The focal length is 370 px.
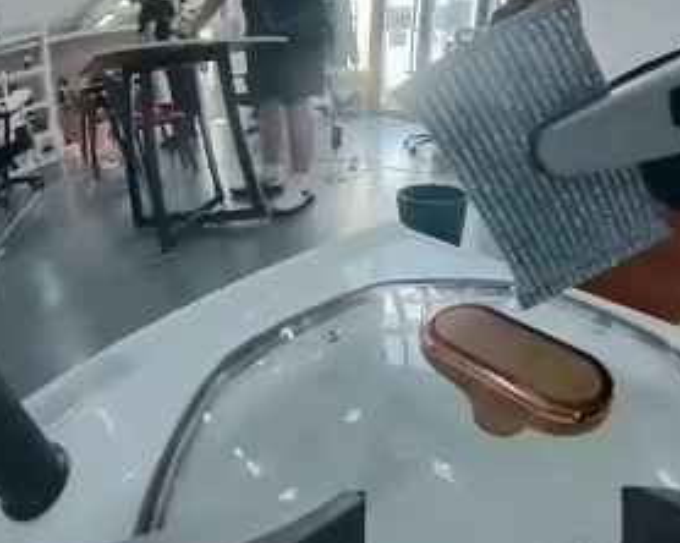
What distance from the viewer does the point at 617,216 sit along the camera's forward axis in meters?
0.139

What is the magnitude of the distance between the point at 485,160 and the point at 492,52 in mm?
47

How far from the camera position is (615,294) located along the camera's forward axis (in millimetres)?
826

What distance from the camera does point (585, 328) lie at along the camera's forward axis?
0.732ft

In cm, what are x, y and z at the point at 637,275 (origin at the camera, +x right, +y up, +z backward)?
(78.4, 0.6, -76.9)

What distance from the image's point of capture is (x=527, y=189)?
149mm

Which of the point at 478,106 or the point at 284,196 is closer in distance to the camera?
the point at 478,106

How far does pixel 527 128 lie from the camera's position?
0.460 feet

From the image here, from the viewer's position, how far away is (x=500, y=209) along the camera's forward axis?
6.18 inches

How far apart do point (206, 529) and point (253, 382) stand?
0.280 ft

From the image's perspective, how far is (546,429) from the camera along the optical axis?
0.305 feet

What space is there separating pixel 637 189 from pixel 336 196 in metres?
1.992

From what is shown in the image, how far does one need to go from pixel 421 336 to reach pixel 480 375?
0.026m

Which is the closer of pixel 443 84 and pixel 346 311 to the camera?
pixel 443 84

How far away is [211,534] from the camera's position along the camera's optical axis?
14.5cm

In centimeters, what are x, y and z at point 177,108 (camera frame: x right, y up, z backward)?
(-115.2, 108.3, -256.8)

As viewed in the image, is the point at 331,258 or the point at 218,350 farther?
the point at 331,258

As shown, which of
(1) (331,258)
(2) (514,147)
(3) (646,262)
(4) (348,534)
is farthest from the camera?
(3) (646,262)

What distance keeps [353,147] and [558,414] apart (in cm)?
320.0

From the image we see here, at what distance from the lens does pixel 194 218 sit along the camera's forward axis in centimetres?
177.5

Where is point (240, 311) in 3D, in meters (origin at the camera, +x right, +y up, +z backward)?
(-0.071, -0.028, -0.277)

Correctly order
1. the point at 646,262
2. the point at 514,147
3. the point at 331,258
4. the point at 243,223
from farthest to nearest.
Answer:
the point at 243,223, the point at 646,262, the point at 331,258, the point at 514,147

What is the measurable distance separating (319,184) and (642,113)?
224.5 cm
